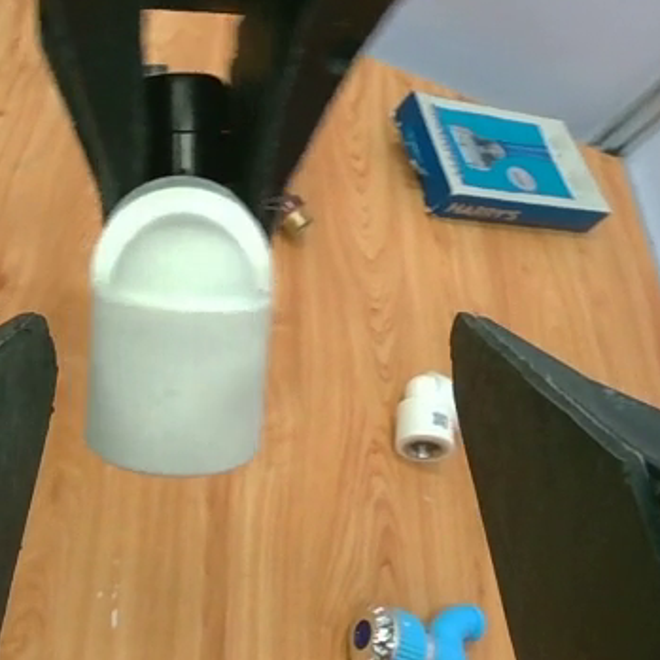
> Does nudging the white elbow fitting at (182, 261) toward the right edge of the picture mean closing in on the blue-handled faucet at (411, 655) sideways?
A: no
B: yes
B
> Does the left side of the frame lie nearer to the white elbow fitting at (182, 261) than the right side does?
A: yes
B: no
A
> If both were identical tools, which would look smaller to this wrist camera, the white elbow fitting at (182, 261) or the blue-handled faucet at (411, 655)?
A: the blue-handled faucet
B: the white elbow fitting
A
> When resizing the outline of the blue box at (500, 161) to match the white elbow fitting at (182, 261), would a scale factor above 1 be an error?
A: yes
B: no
A
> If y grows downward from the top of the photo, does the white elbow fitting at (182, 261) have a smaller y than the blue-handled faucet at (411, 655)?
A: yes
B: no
A
